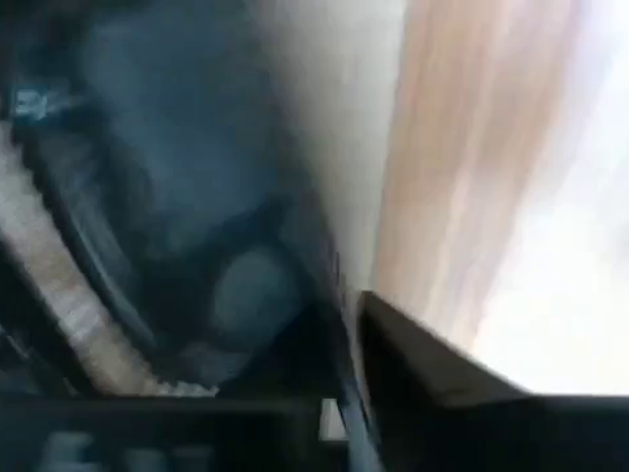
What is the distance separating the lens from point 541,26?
9.0 cm

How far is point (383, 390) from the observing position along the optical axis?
0.083 m

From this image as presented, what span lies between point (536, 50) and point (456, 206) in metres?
0.043

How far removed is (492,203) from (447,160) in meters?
0.019

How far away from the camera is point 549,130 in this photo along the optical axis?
0.333 feet

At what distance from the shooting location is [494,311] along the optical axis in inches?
5.47

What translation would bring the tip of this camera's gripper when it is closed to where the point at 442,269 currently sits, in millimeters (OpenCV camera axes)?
(33, -8, 24)

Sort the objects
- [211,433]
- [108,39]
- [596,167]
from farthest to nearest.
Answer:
1. [596,167]
2. [108,39]
3. [211,433]

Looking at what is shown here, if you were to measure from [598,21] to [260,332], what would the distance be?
10.4 cm

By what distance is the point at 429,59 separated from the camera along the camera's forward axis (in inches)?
3.63

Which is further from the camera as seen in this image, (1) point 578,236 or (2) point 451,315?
(2) point 451,315

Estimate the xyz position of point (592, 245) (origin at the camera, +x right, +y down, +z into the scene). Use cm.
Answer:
(7.7, 0.3, 11.8)

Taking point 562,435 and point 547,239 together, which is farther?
point 547,239

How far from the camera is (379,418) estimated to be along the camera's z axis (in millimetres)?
86

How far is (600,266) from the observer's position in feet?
0.400

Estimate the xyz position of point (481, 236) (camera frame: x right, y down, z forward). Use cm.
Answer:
(4.8, 0.0, 12.4)

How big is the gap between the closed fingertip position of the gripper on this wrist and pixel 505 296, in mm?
59

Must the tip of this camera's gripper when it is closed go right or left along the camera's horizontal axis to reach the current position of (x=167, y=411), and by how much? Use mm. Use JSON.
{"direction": "left", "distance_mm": 19}

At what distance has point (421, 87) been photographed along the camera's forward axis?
0.094 meters

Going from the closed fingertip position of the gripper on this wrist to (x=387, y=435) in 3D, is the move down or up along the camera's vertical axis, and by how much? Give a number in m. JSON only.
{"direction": "down", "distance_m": 0.020}

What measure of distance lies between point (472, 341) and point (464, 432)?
101 millimetres

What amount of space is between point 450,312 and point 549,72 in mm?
79

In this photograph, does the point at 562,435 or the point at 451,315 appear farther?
the point at 451,315

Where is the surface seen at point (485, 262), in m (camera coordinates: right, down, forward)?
(0.051, 0.008, 0.129)

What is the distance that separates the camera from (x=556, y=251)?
4.79 inches

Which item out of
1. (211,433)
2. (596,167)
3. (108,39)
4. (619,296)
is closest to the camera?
(211,433)

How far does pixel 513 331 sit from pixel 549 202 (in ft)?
0.165
